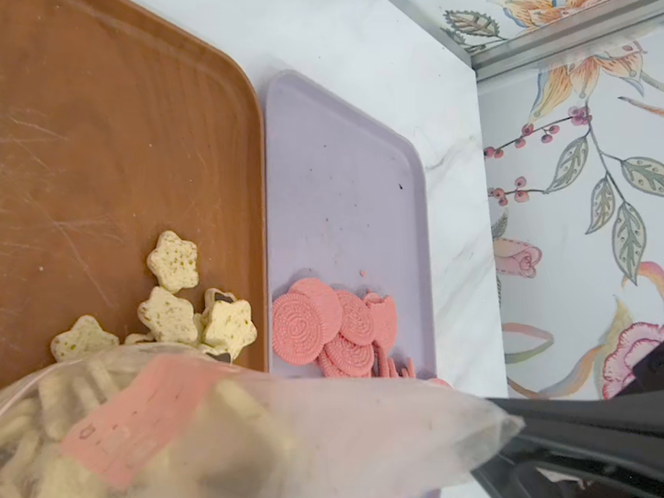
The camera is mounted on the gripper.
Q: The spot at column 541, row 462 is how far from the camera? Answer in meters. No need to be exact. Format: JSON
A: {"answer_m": 0.13}
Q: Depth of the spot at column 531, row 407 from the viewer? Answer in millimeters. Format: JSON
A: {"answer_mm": 137}
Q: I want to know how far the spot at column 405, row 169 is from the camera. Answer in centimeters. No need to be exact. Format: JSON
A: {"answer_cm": 50}
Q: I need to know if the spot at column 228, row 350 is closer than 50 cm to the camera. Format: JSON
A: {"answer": true}
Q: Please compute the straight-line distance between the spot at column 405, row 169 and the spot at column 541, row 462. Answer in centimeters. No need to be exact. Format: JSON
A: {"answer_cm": 39}
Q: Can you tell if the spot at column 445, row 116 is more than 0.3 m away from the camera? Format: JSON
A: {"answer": true}
